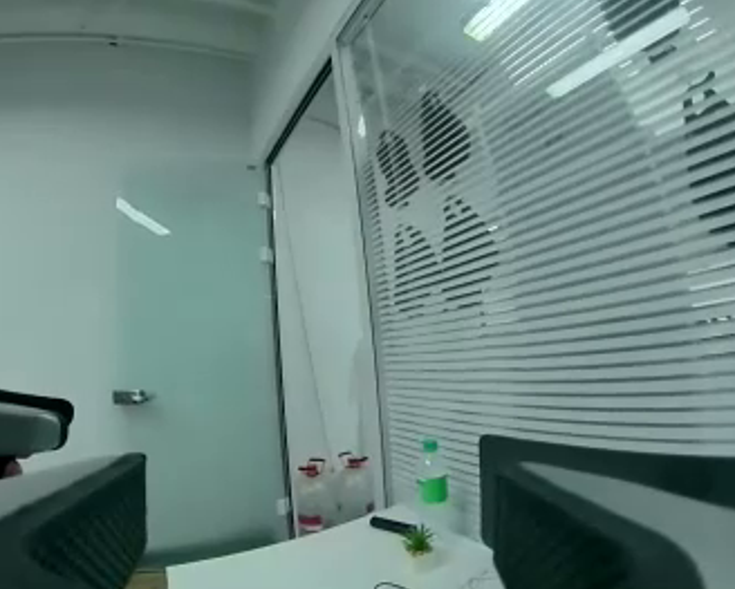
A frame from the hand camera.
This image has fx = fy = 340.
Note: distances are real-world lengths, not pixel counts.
What's the length of the vector from point (x=175, y=343) to point (x=570, y=401)? 1.66 m
I'd like the distance from the camera to point (x=391, y=267). 0.97 m
Report the depth value at point (x=570, y=401). 0.54 m
Work out how far point (x=171, y=171) is from point (x=104, y=274). 0.71 m
Quick one: point (x=41, y=294) nearer the lens than point (x=108, y=195)? Reply YES or NO. YES
Along the viewing direction, how far away is point (x=171, y=171)? 1.68 m
What depth would a depth sensor at the camera report for point (x=175, y=343)? 1.54 m
In this picture, how far from the camera is point (x=104, y=274)? 1.44 m
